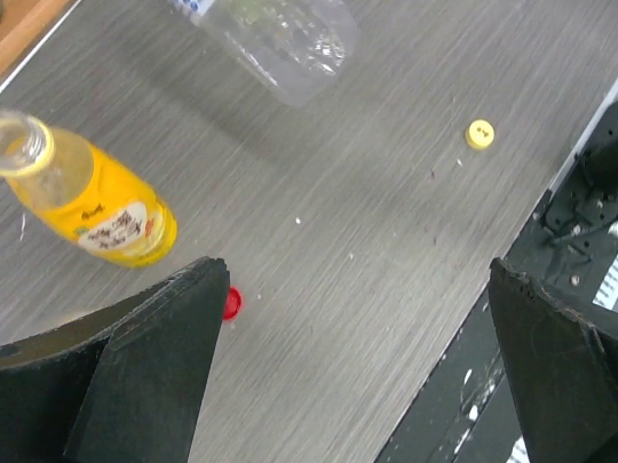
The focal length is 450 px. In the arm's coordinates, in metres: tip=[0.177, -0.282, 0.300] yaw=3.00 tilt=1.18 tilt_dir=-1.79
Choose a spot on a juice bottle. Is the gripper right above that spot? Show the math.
Juice bottle: pixel (86, 196)
Where the gripper would land: (305, 323)
Gap right in the image ≈ -0.134 m
Gap up in the image ≈ 0.058 m
Image right, in the arm's axes = (cos(yaw), sin(yaw)) = (cos(3.00), sin(3.00)) = (-0.990, 0.141)
Image up, in the arm's axes = (-sin(yaw), cos(yaw)) = (-0.141, -0.990)
Move = gap right · image right + gap up · image up = -0.134 · (-0.990, 0.141) + 0.058 · (-0.141, -0.990) = (0.124, -0.076) m
Target = tip + move = (0.177, -0.282) + (0.124, -0.076) = (0.301, -0.358) m
Length of the move = √(0.124² + (-0.076)²) = 0.145 m
Lined up (within 0.02 m)? 0.145 ≥ 0.02, so no
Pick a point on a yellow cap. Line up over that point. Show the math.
Yellow cap: pixel (480, 134)
Where the gripper would land: (305, 323)
Gap right in the image ≈ 0.182 m
Gap up in the image ≈ 0.201 m
Image right, in the arm's axes = (cos(yaw), sin(yaw)) = (cos(3.00), sin(3.00)) = (-0.990, 0.141)
Image up, in the arm's axes = (-sin(yaw), cos(yaw)) = (-0.141, -0.990)
Move = gap right · image right + gap up · image up = 0.182 · (-0.990, 0.141) + 0.201 · (-0.141, -0.990) = (-0.209, -0.173) m
Target = tip + move = (0.177, -0.282) + (-0.209, -0.173) = (-0.032, -0.455) m
Length of the move = √((-0.209)² + (-0.173)²) = 0.271 m
Lined up before the move (within 0.02 m)? 0.271 ≥ 0.02, so no
